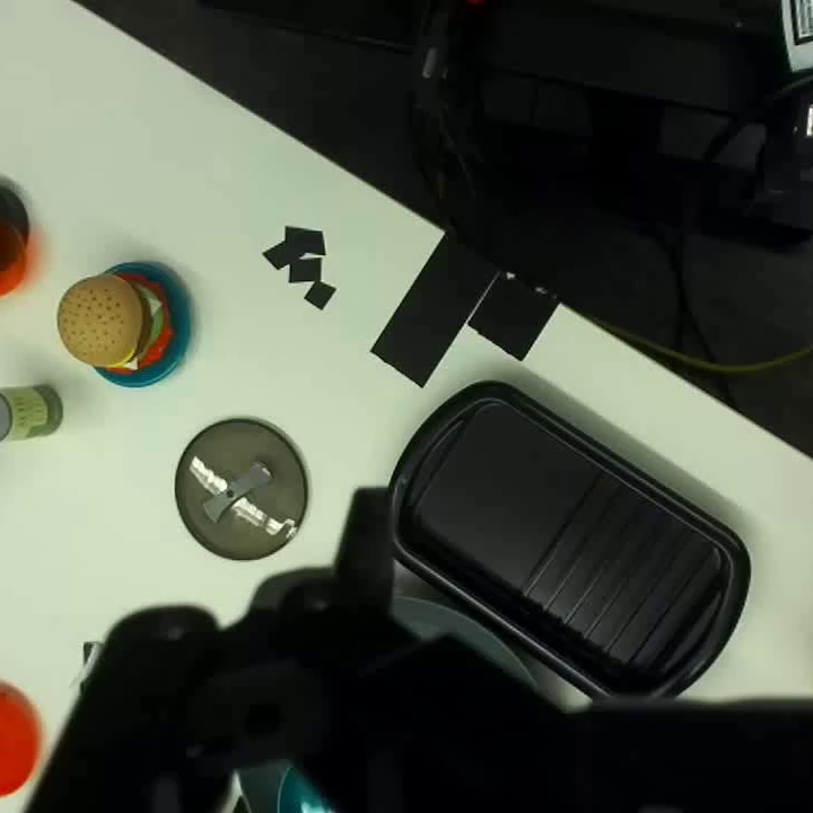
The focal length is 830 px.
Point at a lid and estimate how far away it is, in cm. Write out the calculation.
Pixel: (239, 466)
Opposite edges: (241, 419), (241, 559)
Size in the image = 559 − 419 = 140 px
True size ≈ 11.2 cm
Depth = focal length × true size / size in the image = 830 × 11.2 / 140 = 66.4 cm
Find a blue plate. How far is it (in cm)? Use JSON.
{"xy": [129, 379], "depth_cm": 65.9}
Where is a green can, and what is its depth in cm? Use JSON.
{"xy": [14, 413], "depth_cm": 63.8}
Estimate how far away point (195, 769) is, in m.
0.097
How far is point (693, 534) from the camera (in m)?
0.587
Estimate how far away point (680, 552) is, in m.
0.590
